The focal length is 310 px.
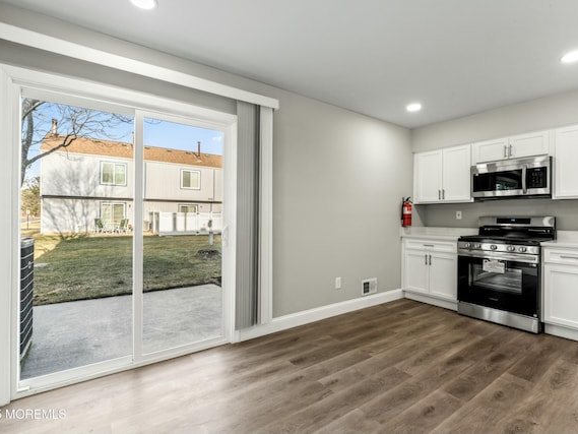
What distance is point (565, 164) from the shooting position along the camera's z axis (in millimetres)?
3334

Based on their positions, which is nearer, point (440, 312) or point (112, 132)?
point (112, 132)

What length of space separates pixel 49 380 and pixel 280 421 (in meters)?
1.71

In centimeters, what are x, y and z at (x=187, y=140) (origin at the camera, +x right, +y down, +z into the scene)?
(-94, -71, 285)

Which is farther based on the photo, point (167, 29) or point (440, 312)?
point (440, 312)

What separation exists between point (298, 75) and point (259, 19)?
0.88 m

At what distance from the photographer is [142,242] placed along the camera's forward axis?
256 centimetres

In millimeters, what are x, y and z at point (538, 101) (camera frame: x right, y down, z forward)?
(2876, -1332, 3521)

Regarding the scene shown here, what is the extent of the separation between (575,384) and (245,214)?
2.91m

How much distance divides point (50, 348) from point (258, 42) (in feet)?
9.69

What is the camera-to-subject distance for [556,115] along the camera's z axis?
11.1 ft

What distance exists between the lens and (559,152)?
337 cm

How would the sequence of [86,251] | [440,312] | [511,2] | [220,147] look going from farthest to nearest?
[440,312] → [220,147] → [86,251] → [511,2]

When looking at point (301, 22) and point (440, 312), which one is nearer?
point (301, 22)

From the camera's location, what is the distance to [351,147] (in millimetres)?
3985

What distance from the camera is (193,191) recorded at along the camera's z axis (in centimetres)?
289

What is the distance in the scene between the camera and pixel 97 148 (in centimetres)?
249

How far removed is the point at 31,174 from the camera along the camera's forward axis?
7.35 ft

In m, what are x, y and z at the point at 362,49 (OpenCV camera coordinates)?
(0.61, -1.39, 2.54)

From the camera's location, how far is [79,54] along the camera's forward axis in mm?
2165

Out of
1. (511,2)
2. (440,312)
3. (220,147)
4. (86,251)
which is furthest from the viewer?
(440,312)

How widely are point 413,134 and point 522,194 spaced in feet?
5.75

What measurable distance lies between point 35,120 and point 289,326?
9.46ft
